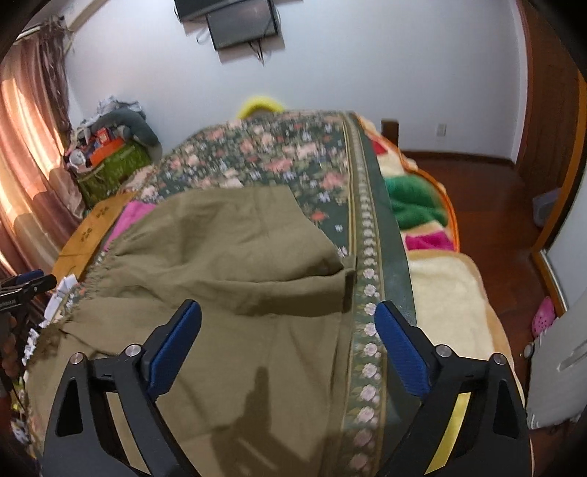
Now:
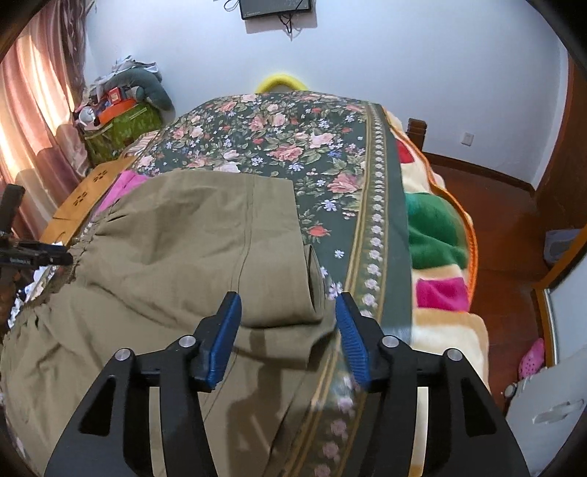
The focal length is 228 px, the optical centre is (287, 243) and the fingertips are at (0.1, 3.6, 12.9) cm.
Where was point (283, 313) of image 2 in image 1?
[310, 268]
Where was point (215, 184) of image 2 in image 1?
[225, 197]
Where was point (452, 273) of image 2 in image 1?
[434, 228]
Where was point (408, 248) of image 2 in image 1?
[393, 215]
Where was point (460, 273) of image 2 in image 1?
[441, 228]
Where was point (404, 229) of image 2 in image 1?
[387, 202]
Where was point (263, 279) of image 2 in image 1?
[289, 250]
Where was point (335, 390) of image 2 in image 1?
[357, 340]
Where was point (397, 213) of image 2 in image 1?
[379, 192]
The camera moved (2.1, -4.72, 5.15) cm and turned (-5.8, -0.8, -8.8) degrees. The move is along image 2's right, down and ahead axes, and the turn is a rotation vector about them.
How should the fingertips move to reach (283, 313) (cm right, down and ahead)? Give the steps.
Match in image 1: (310, 268)
Lens distortion: small
With the camera's turn undone = (310, 268) rotated by (5.8, 0.8, 8.8) degrees = (311, 248)
Disparity in y = 248 - 313 = -65 px
Pixels from centre = 248 - 243 = 5 px
Depth = (focal length * move down - pixels from centre * move ahead) / disparity = (228 * (-4.72) - 5 * 5.15) / (-65) = (-1076.16 - 25.75) / (-65) = -1101.91 / (-65) = 17.0 cm
Right of the camera = (x - centre x) * depth / focal length = (283 - 287) * 17.0 / 228 = -0.3 cm
Down from the camera = (y - centre y) * depth / focal length = (313 - 243) * 17.0 / 228 = 5.2 cm
Offset = (right, down, depth) - fingertips = (-0.3, 5.2, 17.0) - (0.1, 3.6, 12.9) = (-0.4, 1.6, 4.1) cm
Between the fingers? no
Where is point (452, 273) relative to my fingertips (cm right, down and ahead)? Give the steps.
Match in image 1: (434, 228)
Lens distortion: too large to triangulate
Depth ≈ 19.6 cm
Right of the camera ≈ 17.8 cm
Down from the camera ≈ 3.2 cm
Offset = (right, down, depth) - fingertips = (17.8, 3.2, 19.6) - (0.1, 3.6, 12.9) = (17.7, -0.4, 6.7) cm
Between the fingers? no
